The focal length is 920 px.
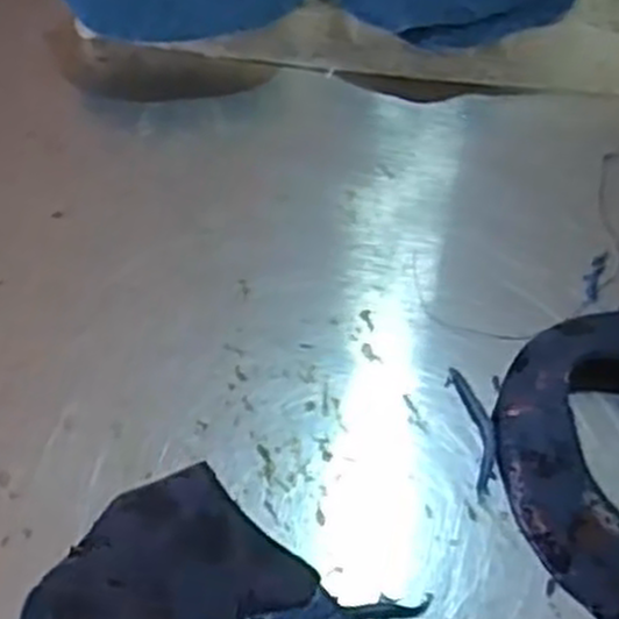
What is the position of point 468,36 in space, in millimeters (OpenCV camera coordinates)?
(81, -139, 470)

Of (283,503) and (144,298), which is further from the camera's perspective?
(144,298)

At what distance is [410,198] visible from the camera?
18.01 inches

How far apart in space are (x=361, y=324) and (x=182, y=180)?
0.120 meters

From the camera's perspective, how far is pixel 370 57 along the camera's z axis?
487 millimetres

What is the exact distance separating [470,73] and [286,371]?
0.657 feet

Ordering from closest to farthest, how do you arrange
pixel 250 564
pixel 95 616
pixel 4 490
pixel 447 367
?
pixel 95 616 < pixel 250 564 < pixel 4 490 < pixel 447 367

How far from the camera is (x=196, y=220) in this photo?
43.7 centimetres

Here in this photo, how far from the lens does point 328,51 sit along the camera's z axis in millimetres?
488

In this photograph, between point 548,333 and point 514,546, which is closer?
point 514,546

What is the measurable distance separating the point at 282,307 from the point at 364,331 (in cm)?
3.8

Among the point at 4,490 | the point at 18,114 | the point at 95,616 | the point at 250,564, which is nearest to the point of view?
the point at 95,616

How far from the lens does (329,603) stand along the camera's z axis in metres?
0.338

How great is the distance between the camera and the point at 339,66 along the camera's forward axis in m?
0.491

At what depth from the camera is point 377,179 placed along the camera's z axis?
46.3 centimetres

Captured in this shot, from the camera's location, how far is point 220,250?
1.399ft

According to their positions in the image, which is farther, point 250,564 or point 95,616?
point 250,564

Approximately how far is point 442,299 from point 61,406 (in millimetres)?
174

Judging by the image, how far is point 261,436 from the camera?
1.240 feet

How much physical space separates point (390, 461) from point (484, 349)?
0.222ft

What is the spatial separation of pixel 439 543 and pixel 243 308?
12.9 centimetres

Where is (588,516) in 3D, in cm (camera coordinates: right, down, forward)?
(10.4, 7.7, 35.4)

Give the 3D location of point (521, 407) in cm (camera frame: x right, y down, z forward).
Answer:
(8.5, 3.9, 37.9)
